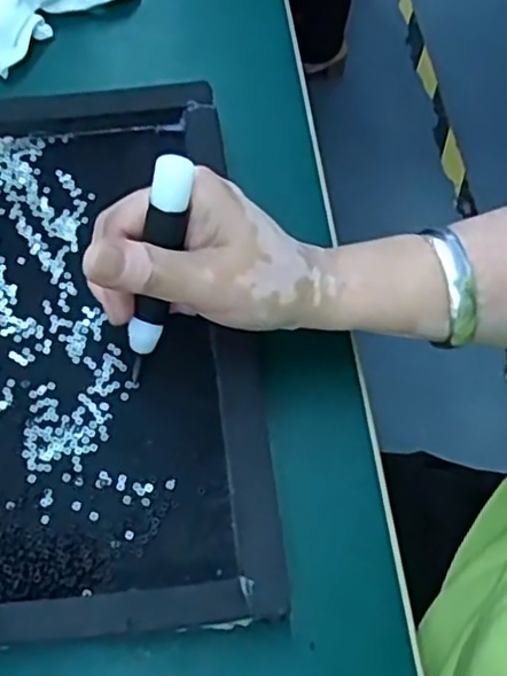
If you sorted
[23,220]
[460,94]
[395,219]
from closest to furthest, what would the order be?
[23,220] < [395,219] < [460,94]

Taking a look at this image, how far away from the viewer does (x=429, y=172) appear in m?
1.436

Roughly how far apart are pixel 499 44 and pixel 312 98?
455 millimetres

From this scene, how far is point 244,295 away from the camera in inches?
12.42

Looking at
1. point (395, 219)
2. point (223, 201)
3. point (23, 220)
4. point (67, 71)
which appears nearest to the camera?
point (223, 201)

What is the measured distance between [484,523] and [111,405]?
0.250 metres

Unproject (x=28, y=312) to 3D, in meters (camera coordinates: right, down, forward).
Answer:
(-0.119, -0.013, 0.382)

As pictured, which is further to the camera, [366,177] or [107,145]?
[366,177]

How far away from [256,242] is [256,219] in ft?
0.039

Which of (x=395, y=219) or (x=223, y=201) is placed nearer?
(x=223, y=201)

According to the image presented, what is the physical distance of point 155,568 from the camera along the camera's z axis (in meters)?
0.329

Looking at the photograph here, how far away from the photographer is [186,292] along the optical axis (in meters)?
0.308

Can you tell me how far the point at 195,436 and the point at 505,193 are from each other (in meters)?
1.540

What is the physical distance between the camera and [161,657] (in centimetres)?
32.5

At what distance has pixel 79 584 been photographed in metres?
0.321

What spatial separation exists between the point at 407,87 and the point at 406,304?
4.298ft

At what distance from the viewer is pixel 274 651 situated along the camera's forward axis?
1.105 ft

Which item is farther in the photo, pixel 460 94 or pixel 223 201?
pixel 460 94

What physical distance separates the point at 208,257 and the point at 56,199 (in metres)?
0.149

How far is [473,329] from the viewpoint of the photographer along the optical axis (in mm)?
370

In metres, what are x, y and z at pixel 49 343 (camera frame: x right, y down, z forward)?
(-0.105, 0.003, 0.375)

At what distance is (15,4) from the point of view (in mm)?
469

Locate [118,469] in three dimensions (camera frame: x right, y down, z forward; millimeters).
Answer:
(-64, 62, 348)
